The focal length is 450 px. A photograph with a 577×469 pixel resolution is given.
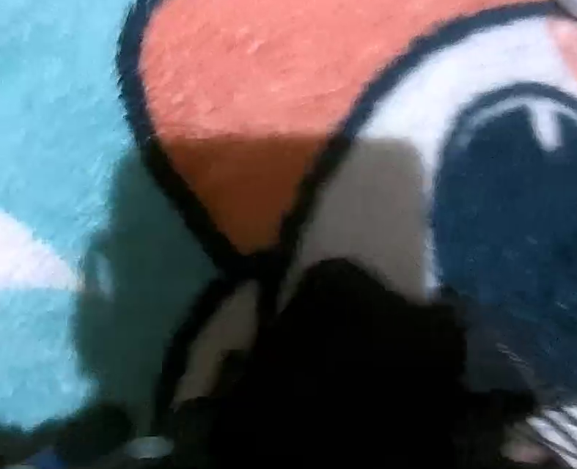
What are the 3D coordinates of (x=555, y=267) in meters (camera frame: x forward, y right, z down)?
(0.119, 0.081, 0.010)

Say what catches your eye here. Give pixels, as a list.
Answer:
- pants [338,399]

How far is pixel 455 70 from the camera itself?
12.8 cm

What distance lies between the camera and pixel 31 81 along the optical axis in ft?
0.441

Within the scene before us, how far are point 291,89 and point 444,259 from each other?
0.066 metres

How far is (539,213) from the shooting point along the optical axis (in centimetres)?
12.2

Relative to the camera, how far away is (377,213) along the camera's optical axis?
123mm

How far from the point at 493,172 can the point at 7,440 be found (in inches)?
7.22

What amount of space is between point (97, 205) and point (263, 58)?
0.220ft

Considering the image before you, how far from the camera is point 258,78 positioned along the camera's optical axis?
0.128 meters

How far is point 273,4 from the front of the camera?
0.131 meters

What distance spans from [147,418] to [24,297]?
0.186 feet

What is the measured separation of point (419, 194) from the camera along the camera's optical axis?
12.4 cm

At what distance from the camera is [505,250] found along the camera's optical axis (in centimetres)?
12.1

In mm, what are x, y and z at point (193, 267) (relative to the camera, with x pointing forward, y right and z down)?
(124, -27, 9)
